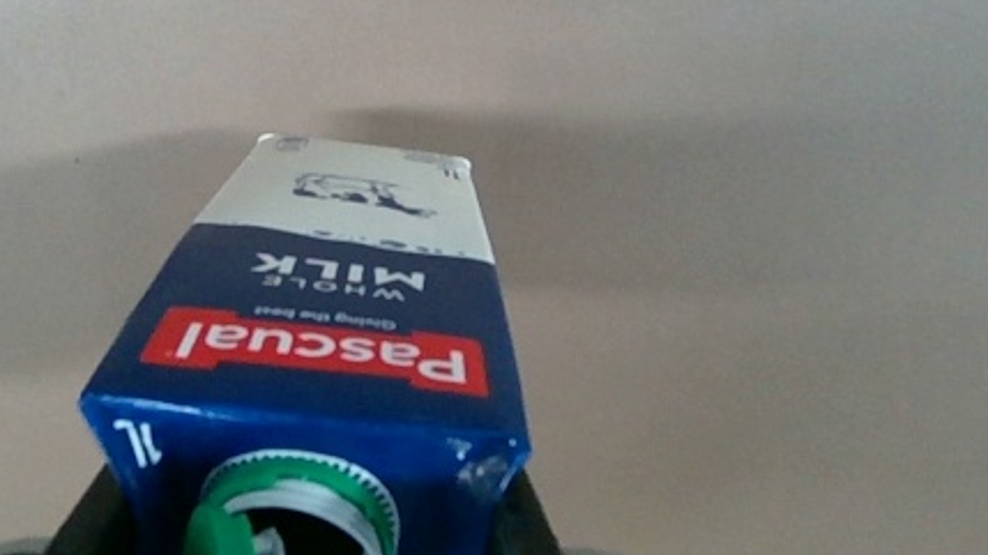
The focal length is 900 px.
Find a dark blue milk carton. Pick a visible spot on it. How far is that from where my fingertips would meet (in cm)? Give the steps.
Where the fingertips would meet: pixel (317, 527), depth: about 16.4 cm
Dark blue milk carton: pixel (302, 408), depth: about 13.6 cm
Ahead = object depth - fingertip depth = 13.6 - 16.4 = -2.8 cm
Right of the fingertips: about 0.0 cm
Down from the fingertips: about -2.9 cm
Total distance = sqrt(ahead^2 + right^2 + down^2) = sqrt((-2.8)^2 + 0.0^2 + (-2.9)^2) = 4.0 cm
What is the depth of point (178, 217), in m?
0.39
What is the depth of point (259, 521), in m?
0.14
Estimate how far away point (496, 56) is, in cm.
37.4
